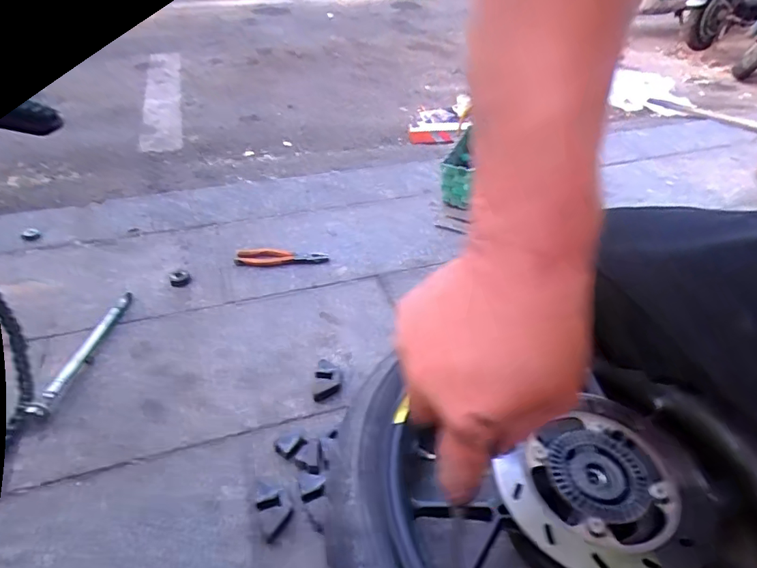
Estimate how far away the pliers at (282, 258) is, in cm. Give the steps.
Edge pixels: (234, 257), (329, 257)
Physical span parallel to the image plane ≈ 20.5 cm
Span in the image = 329 - 234 = 95 px
Focal length ≈ 480 px
Depth = focal length × physical span / span in the image = 480 × 20.5 / 95 = 103.6 cm
